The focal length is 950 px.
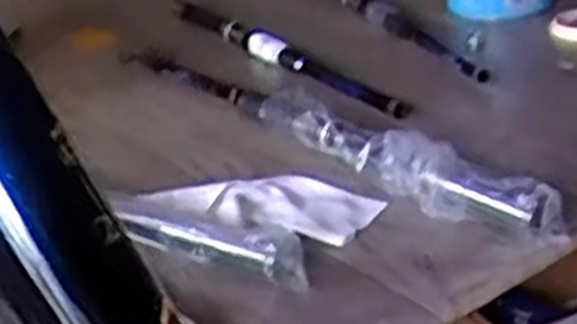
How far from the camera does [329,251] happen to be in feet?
2.100

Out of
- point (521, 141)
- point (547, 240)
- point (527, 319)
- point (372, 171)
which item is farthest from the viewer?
point (527, 319)

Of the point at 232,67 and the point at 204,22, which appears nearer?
the point at 232,67

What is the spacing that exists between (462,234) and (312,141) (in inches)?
6.93

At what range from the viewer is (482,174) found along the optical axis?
2.085 ft

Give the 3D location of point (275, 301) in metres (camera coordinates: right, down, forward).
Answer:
(-0.008, 0.087, 0.595)

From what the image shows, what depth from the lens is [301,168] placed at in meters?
0.757

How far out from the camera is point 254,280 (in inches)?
23.80

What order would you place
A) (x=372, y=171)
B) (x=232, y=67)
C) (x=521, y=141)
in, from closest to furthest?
(x=372, y=171)
(x=521, y=141)
(x=232, y=67)

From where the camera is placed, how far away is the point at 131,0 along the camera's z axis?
1191 millimetres

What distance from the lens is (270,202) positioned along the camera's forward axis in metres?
0.699

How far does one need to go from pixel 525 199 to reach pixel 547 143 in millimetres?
197

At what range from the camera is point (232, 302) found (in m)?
0.594

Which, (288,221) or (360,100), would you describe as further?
(360,100)

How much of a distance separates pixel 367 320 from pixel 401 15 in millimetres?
505

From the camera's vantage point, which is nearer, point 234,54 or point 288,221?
point 288,221

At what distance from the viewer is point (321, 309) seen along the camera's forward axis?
58.8 cm

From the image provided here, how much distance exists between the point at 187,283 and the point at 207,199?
0.101 metres

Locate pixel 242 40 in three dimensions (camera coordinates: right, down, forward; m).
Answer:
(-0.050, -0.132, 1.035)

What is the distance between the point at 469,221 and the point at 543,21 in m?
0.385

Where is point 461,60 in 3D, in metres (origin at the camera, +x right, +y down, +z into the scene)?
(0.165, -0.097, 0.898)

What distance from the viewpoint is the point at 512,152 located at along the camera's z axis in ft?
2.654

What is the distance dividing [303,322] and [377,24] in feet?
1.678
